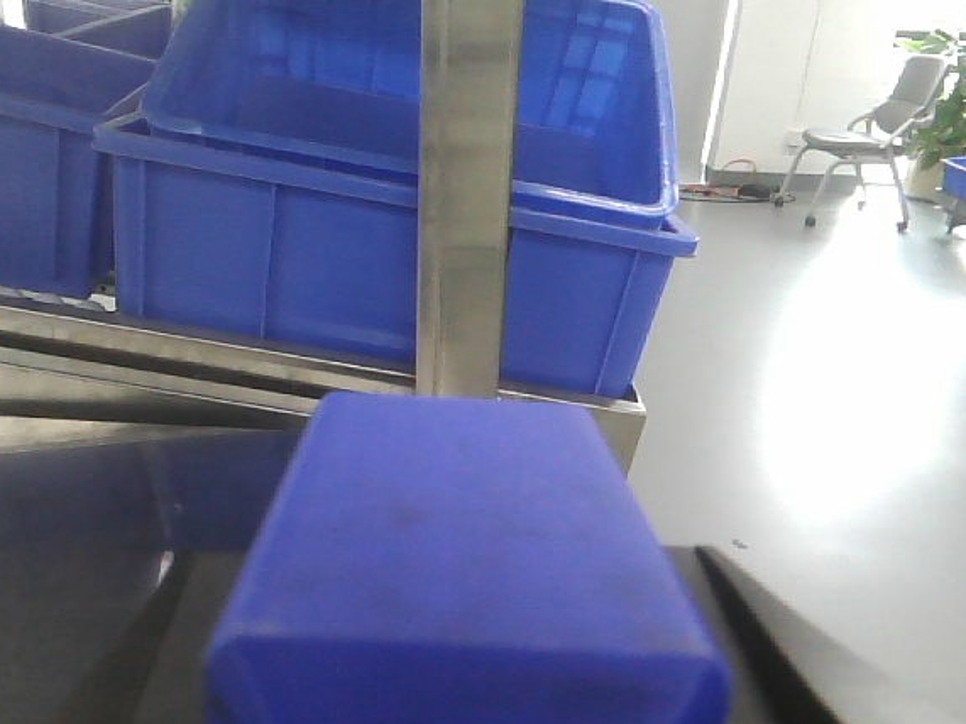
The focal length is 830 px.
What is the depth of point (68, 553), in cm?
49.4
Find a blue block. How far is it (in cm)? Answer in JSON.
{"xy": [462, 626], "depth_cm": 7.2}
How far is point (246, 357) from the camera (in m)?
0.676
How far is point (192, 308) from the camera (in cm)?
68.9
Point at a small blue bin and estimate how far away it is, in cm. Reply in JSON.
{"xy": [244, 244], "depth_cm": 66.6}
